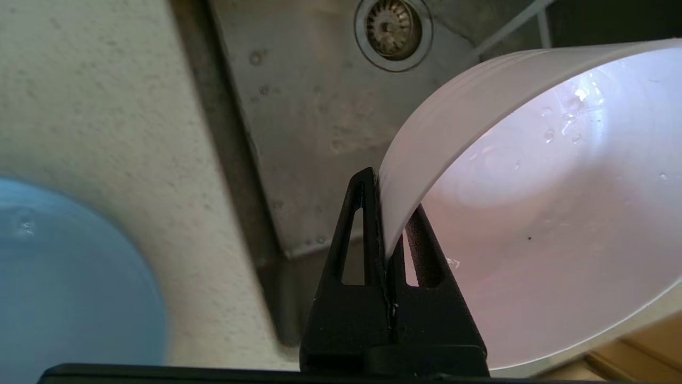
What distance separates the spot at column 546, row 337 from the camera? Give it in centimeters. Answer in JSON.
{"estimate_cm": 15.6}

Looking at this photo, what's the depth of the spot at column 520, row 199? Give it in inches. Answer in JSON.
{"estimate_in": 6.5}

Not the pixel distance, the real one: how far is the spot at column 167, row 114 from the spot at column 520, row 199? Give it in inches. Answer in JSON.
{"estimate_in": 8.9}

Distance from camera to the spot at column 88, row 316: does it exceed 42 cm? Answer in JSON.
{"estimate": false}

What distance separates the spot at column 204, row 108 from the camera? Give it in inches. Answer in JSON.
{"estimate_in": 9.9}

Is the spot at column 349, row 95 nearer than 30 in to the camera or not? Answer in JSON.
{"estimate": true}

